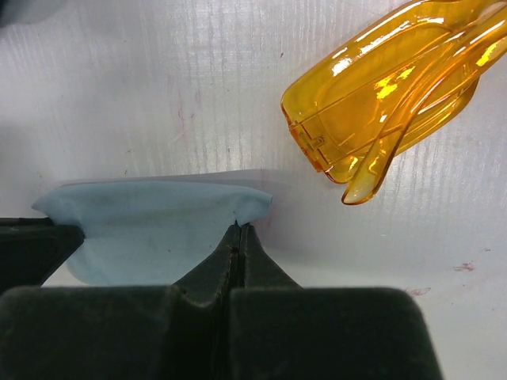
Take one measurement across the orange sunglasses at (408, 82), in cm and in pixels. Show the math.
True span ≈ 4.3 cm
Edges: (365, 30), (444, 125)
Span in pixels = √((444 − 365)² + (125 − 30)²) = 124 px
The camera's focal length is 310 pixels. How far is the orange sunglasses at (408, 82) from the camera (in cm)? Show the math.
Depth = focal length × true span / span in pixels = 310 × 4.3 / 124 = 10.8 cm
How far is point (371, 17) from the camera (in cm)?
10.6
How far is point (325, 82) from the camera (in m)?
0.108
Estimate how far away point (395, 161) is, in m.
0.124
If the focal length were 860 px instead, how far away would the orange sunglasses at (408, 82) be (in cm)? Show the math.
Depth = focal length × true span / span in pixels = 860 × 4.3 / 124 = 29.8 cm
